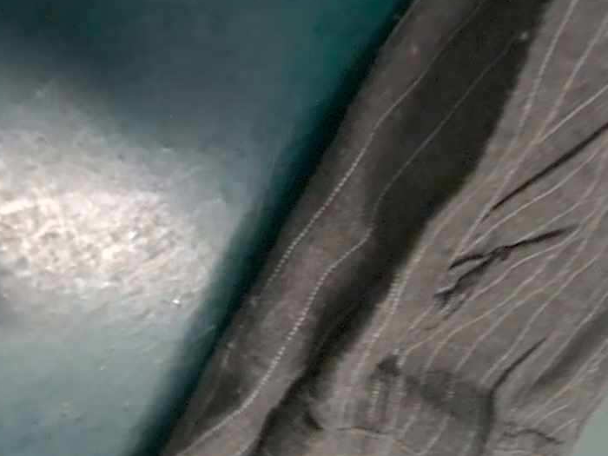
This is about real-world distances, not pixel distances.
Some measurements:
Going straight from the spot at pixel (127, 327) to the spot at pixel (73, 168) covers 3.8 centimetres.
Measured from the camera, the spot at pixel (380, 370) is 15.5 centimetres away.
Depth-wise, the spot at pixel (591, 246) exceeds the spot at pixel (127, 327) by 6.5 centimetres.
The distance from the camera to the spot at pixel (60, 31) is 8.7 centimetres.
The spot at pixel (380, 370) and the spot at pixel (60, 31) are 10.9 centimetres apart.
